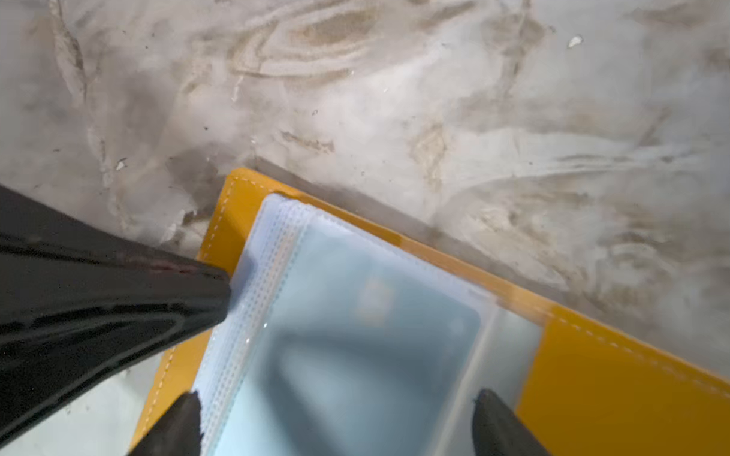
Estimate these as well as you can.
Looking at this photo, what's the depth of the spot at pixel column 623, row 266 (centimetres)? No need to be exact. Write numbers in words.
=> Twelve centimetres
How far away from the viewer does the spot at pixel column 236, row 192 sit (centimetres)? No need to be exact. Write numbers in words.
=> Thirteen centimetres
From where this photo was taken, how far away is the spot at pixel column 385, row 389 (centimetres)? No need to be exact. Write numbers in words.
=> Eleven centimetres
